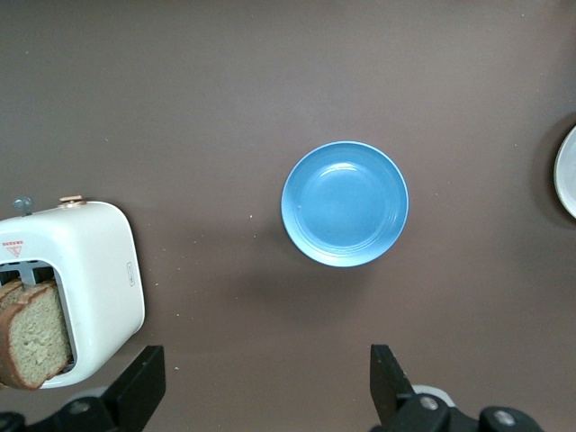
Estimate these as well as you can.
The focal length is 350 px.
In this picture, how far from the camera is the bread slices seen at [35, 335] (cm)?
Somewhere near 39.4 cm.

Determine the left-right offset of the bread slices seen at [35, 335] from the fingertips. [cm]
28.1 cm to the left, roughly.

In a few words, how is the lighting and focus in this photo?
Soft, slightly dim lighting; mostly sharp.

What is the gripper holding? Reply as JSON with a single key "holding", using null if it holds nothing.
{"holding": null}

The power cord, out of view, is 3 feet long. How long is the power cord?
The power cord is 3 feet long.

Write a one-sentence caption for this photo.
A robot's gripper hovers over a brownish-grey tabletop with household items on it.

